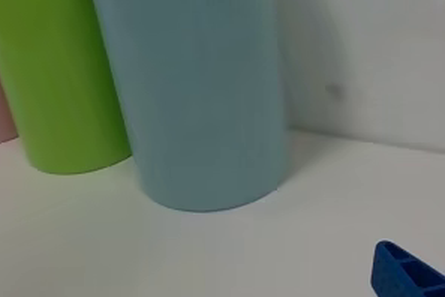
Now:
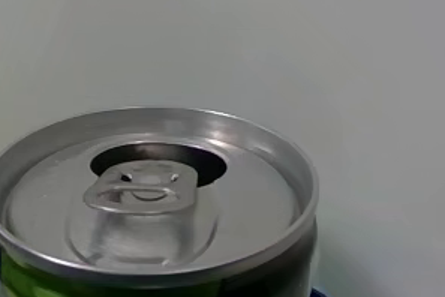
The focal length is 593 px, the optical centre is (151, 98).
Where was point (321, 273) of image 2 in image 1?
out of view
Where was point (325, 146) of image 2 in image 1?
out of view
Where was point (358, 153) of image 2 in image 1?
out of view
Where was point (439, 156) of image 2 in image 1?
out of view
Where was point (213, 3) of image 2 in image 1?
out of view
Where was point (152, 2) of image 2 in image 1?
out of view
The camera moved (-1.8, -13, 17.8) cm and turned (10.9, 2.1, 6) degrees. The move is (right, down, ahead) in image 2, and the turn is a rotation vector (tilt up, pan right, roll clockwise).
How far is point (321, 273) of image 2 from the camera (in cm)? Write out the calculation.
Same point in image 1: out of view, so can't triangulate
Depth by eye ≈ 40.6 cm
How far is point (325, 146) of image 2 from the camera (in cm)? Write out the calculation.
Same point in image 1: out of view, so can't triangulate
Depth by eye ≈ 37.3 cm
